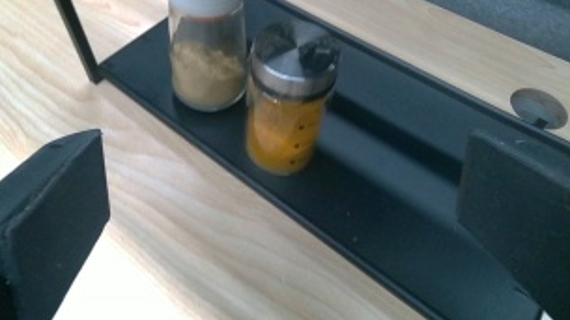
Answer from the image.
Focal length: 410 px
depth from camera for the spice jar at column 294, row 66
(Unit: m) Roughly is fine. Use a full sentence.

The distance between the lens and the spice jar at column 294, row 66 is 0.24 m.

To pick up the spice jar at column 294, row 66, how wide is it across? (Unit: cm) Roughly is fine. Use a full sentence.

Side to side, the width of the spice jar at column 294, row 66 is about 5 cm.

